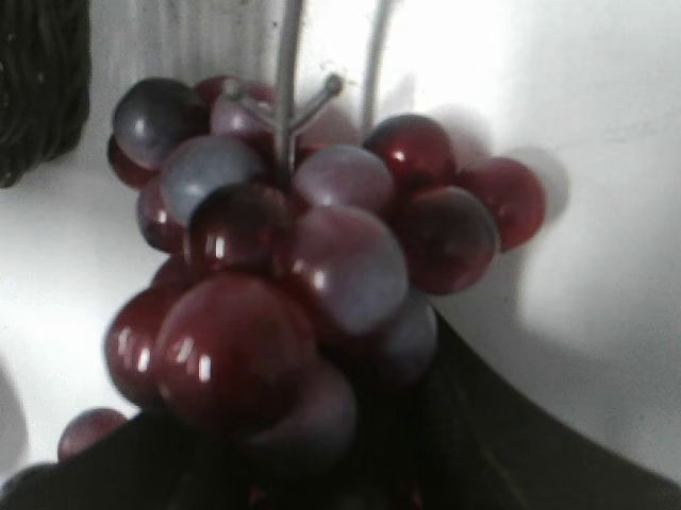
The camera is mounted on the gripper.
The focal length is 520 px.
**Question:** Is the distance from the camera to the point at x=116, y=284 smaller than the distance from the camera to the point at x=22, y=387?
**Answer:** yep

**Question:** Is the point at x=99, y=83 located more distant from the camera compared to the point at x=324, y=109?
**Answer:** yep

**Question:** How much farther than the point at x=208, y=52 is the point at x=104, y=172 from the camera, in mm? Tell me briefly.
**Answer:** From the viewpoint, the point at x=104, y=172 is farther than the point at x=208, y=52 by approximately 22mm.

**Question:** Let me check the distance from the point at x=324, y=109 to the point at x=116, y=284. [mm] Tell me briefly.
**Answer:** The point at x=324, y=109 and the point at x=116, y=284 are 84mm apart.

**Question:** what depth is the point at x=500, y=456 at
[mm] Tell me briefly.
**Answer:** The point at x=500, y=456 sits 64mm from the camera.

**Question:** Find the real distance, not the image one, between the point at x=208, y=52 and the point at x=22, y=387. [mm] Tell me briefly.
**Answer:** Taking depth into account, the point at x=208, y=52 and the point at x=22, y=387 are 139mm apart.

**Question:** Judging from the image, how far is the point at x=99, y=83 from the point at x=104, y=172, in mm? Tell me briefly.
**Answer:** The 3D distance between the point at x=99, y=83 and the point at x=104, y=172 comes to 24mm.

